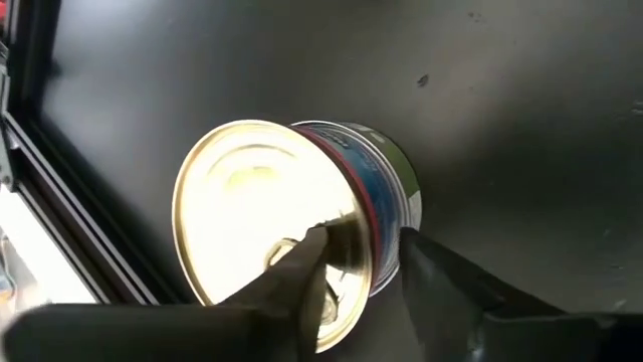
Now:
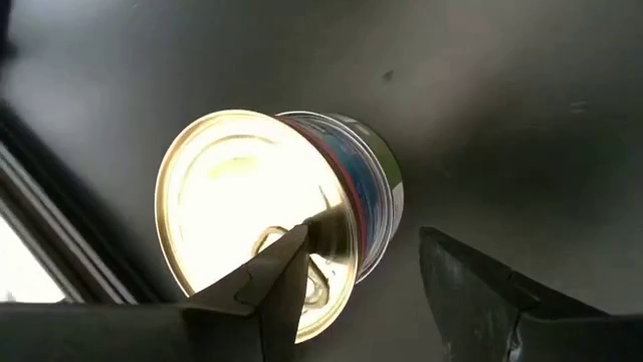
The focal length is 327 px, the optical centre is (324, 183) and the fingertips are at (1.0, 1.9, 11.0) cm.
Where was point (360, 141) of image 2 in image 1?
[375, 149]
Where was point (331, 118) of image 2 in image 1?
[346, 127]
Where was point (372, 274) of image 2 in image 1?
[388, 286]
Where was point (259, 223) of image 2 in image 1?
[272, 234]
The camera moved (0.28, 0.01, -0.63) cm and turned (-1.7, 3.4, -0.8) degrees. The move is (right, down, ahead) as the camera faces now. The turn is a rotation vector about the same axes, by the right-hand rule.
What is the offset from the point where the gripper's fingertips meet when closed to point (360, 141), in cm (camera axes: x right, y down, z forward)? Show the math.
Same point in image 1: (375, 149)
Lens distortion: small
Without the rotation = (375, 149) rotated by (1.7, -3.4, 0.8) degrees = (356, 140)
Shift in x = 356 - 360 = -4 px, too small to triangulate
Estimated depth ≈ 12.4 cm
Right of the camera = (x - centre x) * depth / focal length = (360 - 324) * 12.4 / 327 = 1.4 cm
Down from the camera = (y - centre y) * depth / focal length = (141 - 183) * 12.4 / 327 = -1.6 cm
Offset = (right, down, depth) - fingertips = (1.4, -1.6, 12.4) - (1.0, 1.9, 11.0) = (0.4, -3.5, 1.4) cm
Between the fingers? no
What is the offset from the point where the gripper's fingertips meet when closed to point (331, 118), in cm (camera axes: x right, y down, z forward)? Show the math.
Same point in image 1: (346, 127)
Lens distortion: small
Without the rotation = (346, 127) rotated by (1.7, -3.4, 0.8) degrees = (327, 117)
Shift in x = 327 - 331 = -4 px, too small to triangulate
Estimated depth ≈ 15.1 cm
Right of the camera = (x - centre x) * depth / focal length = (331 - 324) * 15.1 / 327 = 0.3 cm
Down from the camera = (y - centre y) * depth / focal length = (118 - 183) * 15.1 / 327 = -3.0 cm
Offset = (right, down, depth) - fingertips = (0.3, -3.0, 15.1) - (1.0, 1.9, 11.0) = (-0.7, -4.9, 4.1) cm
Between the fingers? no
